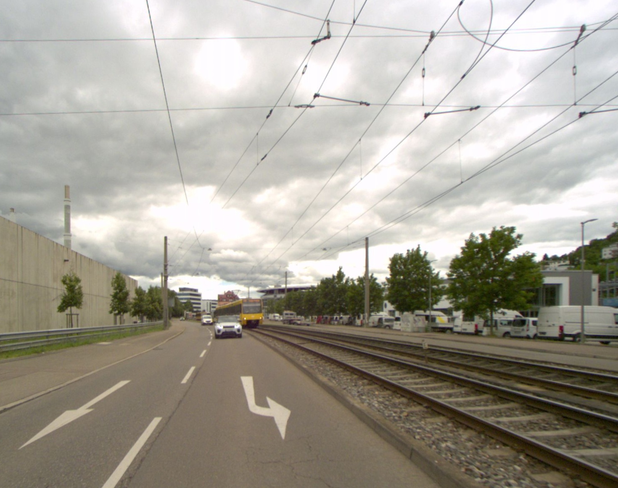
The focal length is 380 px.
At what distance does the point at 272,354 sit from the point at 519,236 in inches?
876

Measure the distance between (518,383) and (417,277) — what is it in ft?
104

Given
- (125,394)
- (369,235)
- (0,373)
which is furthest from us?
(369,235)

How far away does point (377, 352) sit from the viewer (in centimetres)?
1465

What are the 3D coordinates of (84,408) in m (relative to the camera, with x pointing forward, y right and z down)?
(6.24, -4.27, 3.06)

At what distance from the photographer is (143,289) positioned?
43.8 metres

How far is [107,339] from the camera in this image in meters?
21.1

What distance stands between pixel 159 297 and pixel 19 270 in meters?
43.9

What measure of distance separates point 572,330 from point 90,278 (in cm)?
3888

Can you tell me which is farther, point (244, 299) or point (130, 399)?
point (244, 299)

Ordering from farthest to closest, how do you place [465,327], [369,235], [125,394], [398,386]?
[369,235] > [465,327] > [398,386] > [125,394]

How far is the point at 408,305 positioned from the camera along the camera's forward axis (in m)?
41.9

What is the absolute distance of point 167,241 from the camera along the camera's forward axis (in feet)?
144

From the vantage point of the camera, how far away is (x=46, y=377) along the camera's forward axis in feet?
30.3

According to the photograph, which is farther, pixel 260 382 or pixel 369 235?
pixel 369 235

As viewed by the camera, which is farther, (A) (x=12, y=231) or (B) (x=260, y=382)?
(A) (x=12, y=231)

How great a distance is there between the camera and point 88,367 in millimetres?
11355

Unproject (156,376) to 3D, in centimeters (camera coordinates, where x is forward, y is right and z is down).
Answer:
(980, -431, 367)

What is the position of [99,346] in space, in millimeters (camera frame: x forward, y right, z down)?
(18428, -11286, 5342)

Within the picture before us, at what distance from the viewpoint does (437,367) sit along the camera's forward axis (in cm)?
1067

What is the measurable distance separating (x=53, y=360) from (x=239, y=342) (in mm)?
10305

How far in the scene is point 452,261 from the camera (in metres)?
31.5

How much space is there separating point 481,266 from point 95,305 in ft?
113
